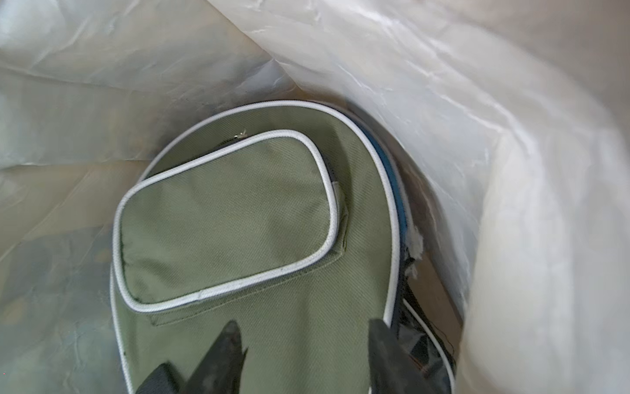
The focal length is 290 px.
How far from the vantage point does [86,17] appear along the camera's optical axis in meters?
0.121

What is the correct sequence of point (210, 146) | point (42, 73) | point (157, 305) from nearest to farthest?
point (42, 73) → point (157, 305) → point (210, 146)

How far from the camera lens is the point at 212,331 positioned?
185mm

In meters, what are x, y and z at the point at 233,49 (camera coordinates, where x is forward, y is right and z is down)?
(0.194, -0.056, -0.096)

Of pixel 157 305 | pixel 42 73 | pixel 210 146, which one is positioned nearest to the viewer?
pixel 42 73

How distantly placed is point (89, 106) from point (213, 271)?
120 millimetres

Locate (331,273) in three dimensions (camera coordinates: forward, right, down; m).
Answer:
(0.176, 0.010, 0.041)

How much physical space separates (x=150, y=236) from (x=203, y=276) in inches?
1.94

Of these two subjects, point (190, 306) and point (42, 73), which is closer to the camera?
point (42, 73)

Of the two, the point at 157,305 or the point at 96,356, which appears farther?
the point at 96,356

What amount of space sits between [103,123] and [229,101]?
0.312 feet

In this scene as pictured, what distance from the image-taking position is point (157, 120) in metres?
0.222

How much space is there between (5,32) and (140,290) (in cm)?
14.5

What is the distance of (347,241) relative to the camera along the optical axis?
17.7 cm

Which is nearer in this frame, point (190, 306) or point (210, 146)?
point (190, 306)

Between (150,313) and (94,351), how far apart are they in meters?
0.093

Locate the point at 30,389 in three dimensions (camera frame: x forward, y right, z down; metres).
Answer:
(0.210, -0.197, 0.124)

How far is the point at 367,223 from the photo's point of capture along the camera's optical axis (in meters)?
0.175

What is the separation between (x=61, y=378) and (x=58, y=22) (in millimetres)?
232

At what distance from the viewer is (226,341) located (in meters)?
0.087

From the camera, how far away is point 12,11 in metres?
0.104

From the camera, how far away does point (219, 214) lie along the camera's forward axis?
0.632 feet

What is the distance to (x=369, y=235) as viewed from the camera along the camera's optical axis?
0.173 meters
